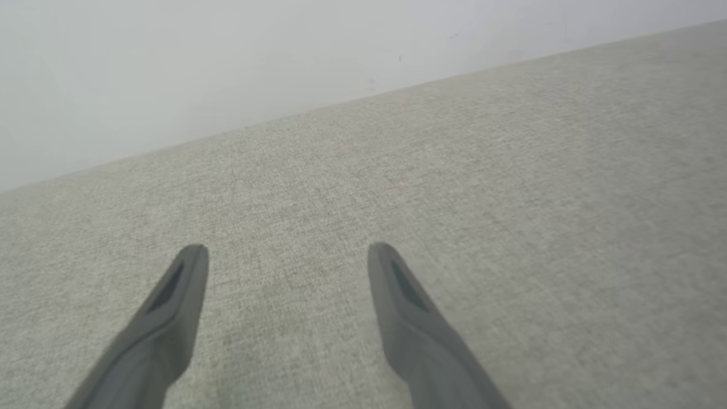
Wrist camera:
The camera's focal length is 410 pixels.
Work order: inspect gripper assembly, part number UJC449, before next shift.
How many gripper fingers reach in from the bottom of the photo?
Two
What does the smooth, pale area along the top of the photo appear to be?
It appears to be a plain, pale wall.
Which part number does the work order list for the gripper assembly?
UJC449
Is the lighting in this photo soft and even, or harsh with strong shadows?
The lighting is soft and fairly even, without harsh shadows.
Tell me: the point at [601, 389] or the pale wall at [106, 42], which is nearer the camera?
the point at [601, 389]
